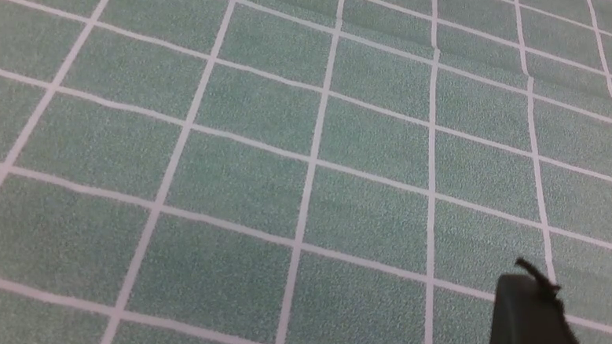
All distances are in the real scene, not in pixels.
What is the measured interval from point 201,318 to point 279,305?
0.03 metres

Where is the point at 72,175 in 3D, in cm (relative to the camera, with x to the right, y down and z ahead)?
(-7.7, 0.1, 23.7)

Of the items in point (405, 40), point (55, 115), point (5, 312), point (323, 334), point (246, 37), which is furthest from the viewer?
point (405, 40)

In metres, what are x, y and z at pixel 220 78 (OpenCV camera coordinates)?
(-0.034, -0.038, 0.286)

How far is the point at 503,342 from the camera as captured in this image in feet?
0.33

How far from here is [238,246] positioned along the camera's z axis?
0.24m

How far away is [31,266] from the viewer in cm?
21.3

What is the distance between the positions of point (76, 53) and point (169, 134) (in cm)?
5.1

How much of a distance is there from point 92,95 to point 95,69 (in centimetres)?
1.4

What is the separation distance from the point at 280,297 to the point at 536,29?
0.769 ft

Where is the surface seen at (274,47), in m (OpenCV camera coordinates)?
(-0.014, -0.054, 0.308)

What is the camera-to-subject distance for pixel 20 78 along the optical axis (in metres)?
0.26

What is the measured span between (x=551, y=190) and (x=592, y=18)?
0.518ft

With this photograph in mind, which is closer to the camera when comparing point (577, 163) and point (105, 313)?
point (105, 313)

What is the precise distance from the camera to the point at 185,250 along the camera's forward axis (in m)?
0.23

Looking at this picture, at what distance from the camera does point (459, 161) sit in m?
0.29

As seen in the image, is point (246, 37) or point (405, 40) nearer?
point (246, 37)

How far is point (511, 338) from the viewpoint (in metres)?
0.09

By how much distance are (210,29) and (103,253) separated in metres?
0.12

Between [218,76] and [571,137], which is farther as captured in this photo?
[571,137]

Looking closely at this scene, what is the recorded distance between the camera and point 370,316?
0.767ft

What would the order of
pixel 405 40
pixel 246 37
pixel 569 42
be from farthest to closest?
pixel 569 42 > pixel 405 40 > pixel 246 37

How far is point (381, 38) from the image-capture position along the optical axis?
1.094 feet
